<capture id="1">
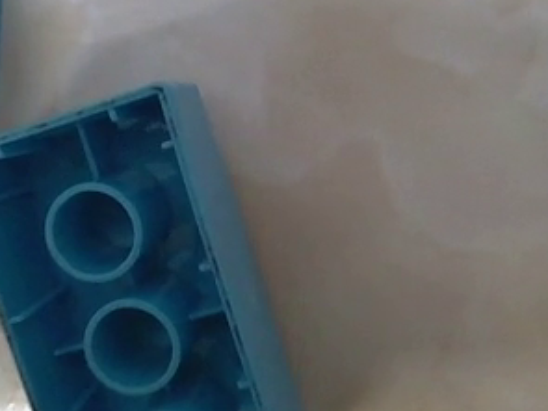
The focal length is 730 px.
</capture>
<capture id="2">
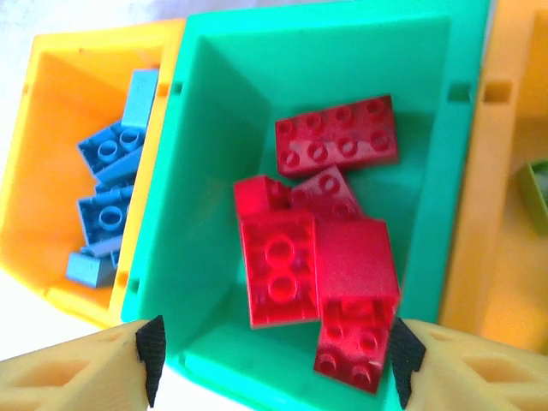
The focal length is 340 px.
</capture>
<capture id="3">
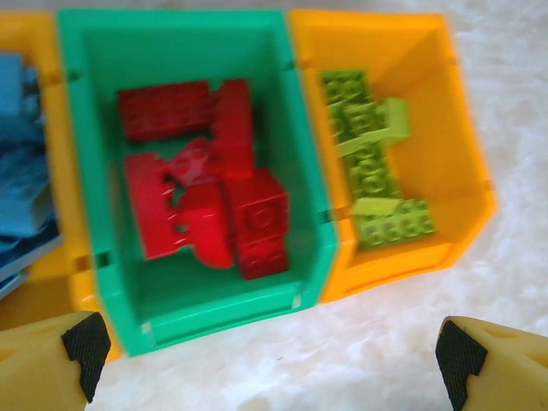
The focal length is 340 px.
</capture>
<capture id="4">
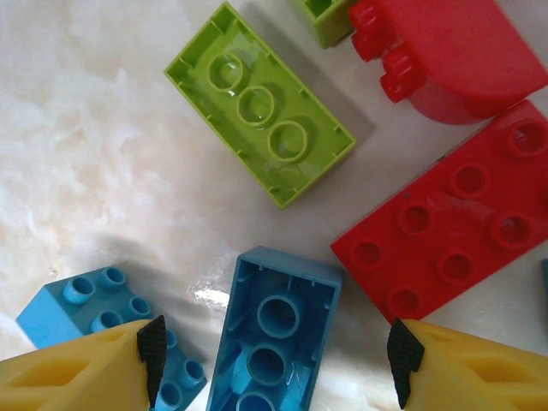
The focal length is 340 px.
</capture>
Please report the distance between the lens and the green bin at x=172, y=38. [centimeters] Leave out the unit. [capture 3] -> 18.4
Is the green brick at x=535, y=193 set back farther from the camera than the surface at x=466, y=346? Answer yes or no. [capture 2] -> Yes.
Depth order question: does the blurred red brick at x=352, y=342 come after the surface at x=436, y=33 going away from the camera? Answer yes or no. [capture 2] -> Yes.
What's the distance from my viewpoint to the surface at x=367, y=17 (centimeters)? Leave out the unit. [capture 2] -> 11.7
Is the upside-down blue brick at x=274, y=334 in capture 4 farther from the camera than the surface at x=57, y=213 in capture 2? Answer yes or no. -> No.
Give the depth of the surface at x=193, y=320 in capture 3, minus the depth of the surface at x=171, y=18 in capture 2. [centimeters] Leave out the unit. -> -7.4
